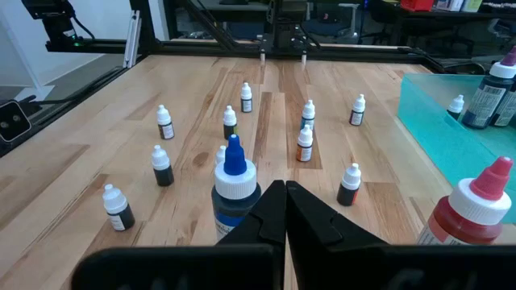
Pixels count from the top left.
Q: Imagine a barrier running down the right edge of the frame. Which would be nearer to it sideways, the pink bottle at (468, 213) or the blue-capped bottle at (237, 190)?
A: the pink bottle
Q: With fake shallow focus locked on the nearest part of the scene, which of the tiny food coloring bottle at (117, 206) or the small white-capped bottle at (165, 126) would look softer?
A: the small white-capped bottle
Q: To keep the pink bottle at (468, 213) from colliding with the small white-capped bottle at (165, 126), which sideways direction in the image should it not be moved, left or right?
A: left
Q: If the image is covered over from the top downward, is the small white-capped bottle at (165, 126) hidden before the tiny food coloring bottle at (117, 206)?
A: yes
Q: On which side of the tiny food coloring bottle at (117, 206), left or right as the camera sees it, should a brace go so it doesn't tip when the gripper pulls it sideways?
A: right
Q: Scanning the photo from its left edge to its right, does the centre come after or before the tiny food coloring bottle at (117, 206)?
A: after
